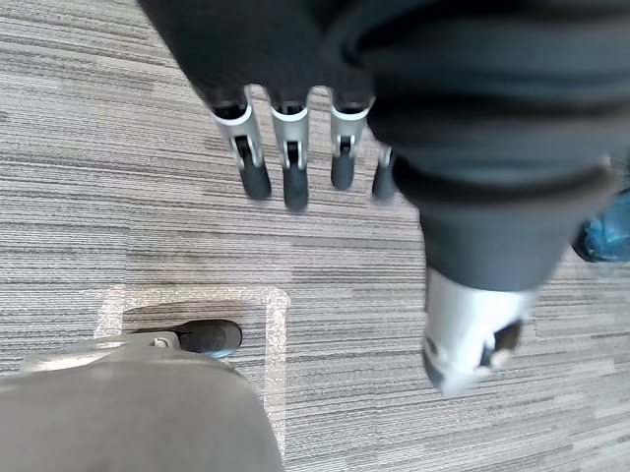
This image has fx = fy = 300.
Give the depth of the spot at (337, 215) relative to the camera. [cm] 63.1 cm
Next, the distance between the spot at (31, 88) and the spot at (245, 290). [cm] 49.7 cm
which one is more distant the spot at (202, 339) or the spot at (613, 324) The spot at (613, 324)
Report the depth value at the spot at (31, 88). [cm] 49.0 cm
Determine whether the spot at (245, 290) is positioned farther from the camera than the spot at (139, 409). Yes
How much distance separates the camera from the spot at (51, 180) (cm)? 48.4 cm
